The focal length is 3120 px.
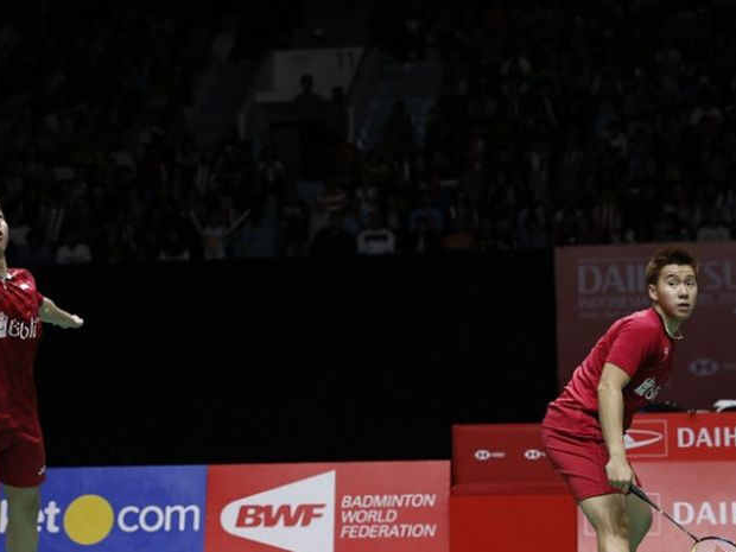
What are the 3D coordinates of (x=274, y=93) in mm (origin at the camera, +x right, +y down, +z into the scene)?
(-1092, -2142, 36593)

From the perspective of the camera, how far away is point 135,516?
60.4ft

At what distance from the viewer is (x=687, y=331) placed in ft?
81.2

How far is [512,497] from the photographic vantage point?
17979 millimetres

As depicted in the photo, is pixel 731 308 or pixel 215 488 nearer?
pixel 215 488

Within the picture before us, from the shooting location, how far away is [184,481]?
1851 centimetres

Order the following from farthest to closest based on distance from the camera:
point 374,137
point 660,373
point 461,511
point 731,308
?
point 374,137
point 731,308
point 461,511
point 660,373

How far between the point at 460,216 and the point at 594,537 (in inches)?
402

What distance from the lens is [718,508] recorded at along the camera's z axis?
1798 centimetres

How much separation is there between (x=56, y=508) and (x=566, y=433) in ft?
21.1

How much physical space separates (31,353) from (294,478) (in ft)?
17.1

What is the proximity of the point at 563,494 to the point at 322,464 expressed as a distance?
5.07 ft

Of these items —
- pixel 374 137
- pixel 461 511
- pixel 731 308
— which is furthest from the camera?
pixel 374 137

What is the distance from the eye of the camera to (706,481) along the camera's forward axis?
1808cm

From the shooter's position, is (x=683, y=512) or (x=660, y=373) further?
(x=683, y=512)

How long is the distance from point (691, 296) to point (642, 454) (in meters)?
6.33

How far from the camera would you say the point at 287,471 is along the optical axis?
728 inches

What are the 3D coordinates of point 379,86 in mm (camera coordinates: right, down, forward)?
(132, -2220, 36506)

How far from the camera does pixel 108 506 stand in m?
18.5

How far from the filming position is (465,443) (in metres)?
20.0

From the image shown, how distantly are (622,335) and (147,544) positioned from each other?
6.50 metres

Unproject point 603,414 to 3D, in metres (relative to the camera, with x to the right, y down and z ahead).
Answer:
(0.92, 0.54, 12.14)

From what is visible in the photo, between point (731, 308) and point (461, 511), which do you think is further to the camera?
point (731, 308)
